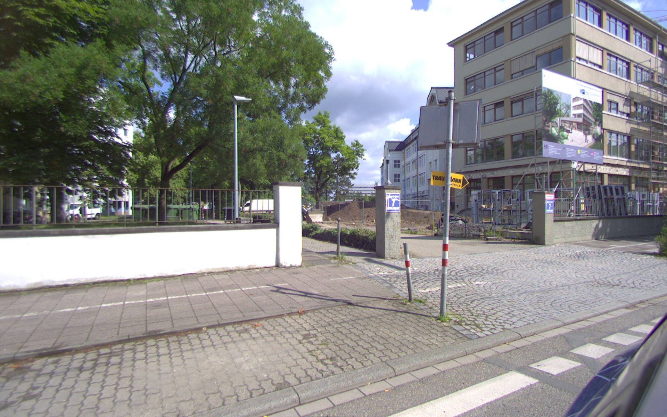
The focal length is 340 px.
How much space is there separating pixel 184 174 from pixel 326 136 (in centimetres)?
2833

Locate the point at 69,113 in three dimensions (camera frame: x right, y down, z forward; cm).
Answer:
(-827, -280, 1099)

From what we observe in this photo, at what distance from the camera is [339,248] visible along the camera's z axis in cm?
1066

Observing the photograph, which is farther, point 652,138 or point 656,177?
point 656,177

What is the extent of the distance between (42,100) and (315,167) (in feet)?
93.7

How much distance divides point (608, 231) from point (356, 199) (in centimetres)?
1845

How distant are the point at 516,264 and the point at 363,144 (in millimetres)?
31496

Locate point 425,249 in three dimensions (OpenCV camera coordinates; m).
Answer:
(3.14, 1.40, 11.28)

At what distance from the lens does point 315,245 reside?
37.8ft

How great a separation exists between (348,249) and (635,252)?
9.38 meters

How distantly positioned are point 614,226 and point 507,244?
22.5ft

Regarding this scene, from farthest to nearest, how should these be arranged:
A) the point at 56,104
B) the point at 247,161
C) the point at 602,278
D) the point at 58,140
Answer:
the point at 247,161 > the point at 56,104 > the point at 58,140 > the point at 602,278

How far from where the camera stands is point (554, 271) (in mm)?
8357

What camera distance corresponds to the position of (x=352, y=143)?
1527 inches

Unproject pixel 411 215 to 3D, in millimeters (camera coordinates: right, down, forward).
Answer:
(7794, 997, 32685)

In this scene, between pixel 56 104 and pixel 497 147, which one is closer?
pixel 56 104

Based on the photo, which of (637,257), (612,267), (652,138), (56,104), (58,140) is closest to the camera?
(612,267)

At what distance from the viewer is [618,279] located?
7.62 metres

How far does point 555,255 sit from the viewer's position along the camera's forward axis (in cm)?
1044

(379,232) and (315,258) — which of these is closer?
(315,258)

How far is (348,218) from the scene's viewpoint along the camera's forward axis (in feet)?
114

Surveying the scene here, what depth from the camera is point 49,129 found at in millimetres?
14200

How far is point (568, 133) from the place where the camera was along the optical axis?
14.8 m
